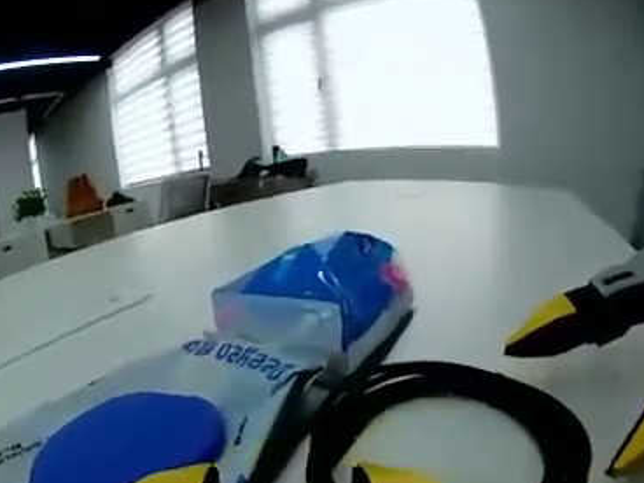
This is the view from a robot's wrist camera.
| the spot at (345, 273) depth from viewpoint (millimetres) | 236 |
| the spot at (109, 265) range from camera (millimetres) | 592 |
| the spot at (0, 249) observed depth (millimetres) | 2021 |
